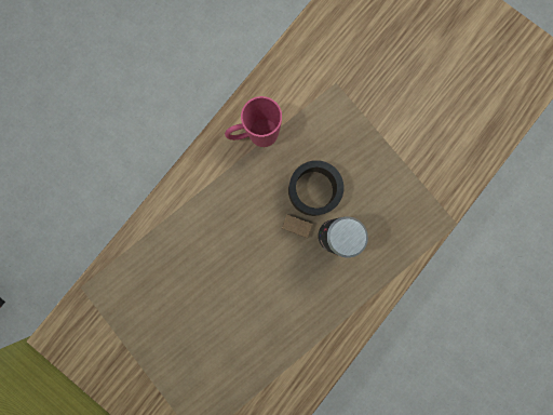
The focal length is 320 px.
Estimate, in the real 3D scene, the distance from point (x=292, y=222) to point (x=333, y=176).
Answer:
Around 0.115m
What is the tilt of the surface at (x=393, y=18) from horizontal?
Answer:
Around 0 deg
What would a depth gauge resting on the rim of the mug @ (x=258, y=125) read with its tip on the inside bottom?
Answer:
Around 0.089m
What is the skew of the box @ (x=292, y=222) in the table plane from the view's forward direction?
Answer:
Around 67 deg
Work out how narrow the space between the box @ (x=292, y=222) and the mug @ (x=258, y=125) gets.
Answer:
Around 0.140m
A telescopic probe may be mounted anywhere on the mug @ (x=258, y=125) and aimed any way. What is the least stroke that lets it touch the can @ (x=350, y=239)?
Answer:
Around 0.181m
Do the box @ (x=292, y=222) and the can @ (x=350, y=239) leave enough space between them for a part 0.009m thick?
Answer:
Yes
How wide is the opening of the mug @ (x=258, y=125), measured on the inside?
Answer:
Around 0.065m
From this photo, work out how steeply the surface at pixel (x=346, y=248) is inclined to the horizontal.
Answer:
Around 0 deg
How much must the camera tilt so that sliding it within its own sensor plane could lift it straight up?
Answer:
Around 86 deg
